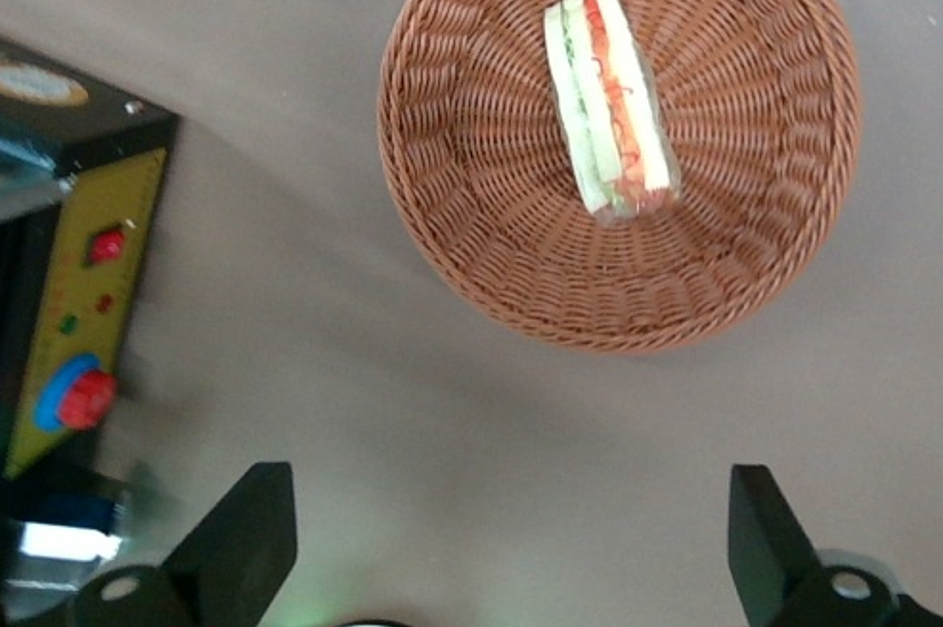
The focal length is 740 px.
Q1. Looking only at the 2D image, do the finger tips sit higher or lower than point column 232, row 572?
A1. higher

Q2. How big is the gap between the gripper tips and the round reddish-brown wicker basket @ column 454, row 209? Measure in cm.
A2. 35.5 centimeters

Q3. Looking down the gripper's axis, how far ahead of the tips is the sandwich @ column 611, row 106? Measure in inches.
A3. 10.2 inches

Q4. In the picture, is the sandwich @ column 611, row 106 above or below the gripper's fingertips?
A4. above

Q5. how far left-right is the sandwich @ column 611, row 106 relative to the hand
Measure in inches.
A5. right: 1.3 inches

